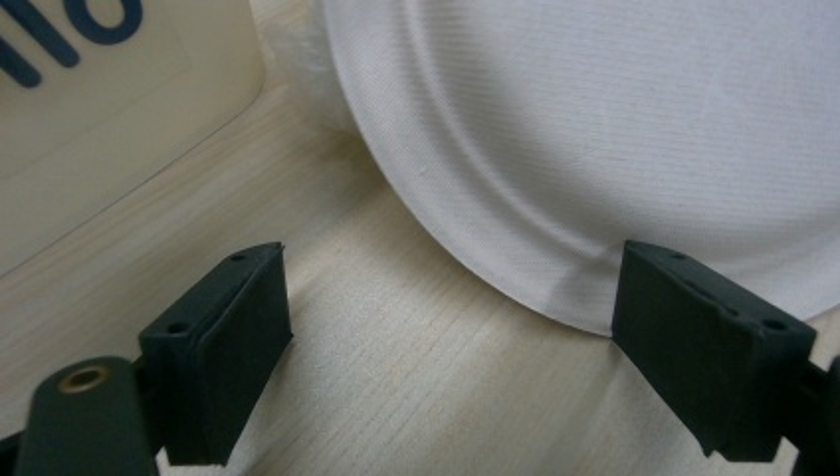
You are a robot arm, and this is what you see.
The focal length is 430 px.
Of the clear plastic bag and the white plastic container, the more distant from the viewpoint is the clear plastic bag.
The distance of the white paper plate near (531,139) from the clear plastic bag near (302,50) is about 0.094 m.
